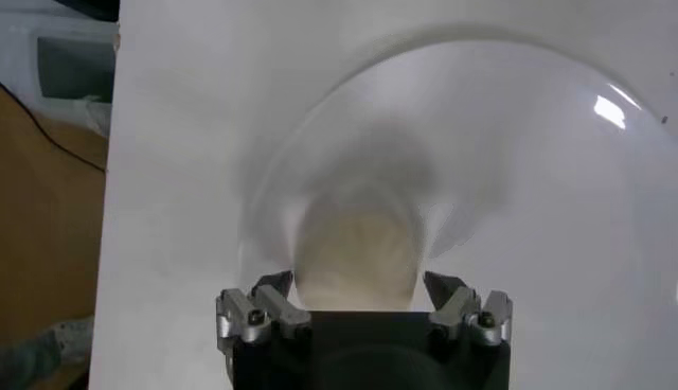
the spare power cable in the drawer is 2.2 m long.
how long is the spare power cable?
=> the spare power cable is 2.2 m long.
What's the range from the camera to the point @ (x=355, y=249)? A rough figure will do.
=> That's 0.24 m.
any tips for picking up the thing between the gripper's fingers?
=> close the fingers slowly and grip it gently from both sides.
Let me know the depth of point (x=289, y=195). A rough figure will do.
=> Its depth is about 0.23 m.
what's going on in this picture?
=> a gripper is reaching toward a pale, rounded object on a shiny white plate that sits on a white surface.
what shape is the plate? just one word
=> round
